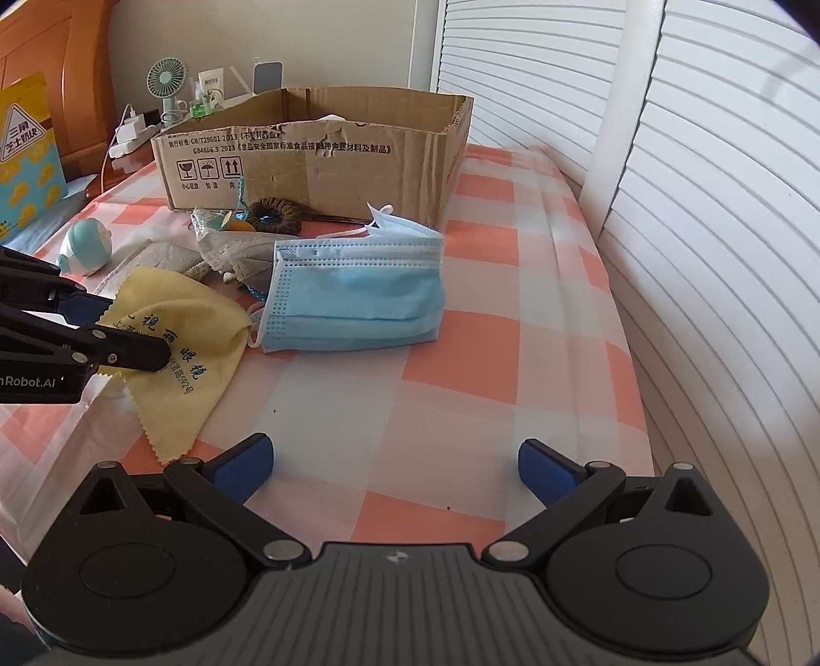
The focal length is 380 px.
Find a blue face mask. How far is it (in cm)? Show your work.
Location: (340, 294)
Edges: (271, 281), (440, 276)
Size in the image = √((440 − 271)² + (281 − 276)²) = 169 px
True size ≈ 8.1 cm
Depth = focal length × true size / size in the image = 380 × 8.1 / 169 = 18.2 cm
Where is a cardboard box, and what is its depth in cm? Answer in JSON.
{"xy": [397, 146], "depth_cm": 22.6}
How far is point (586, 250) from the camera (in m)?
0.276
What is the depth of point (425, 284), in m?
0.175
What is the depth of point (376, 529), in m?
0.130
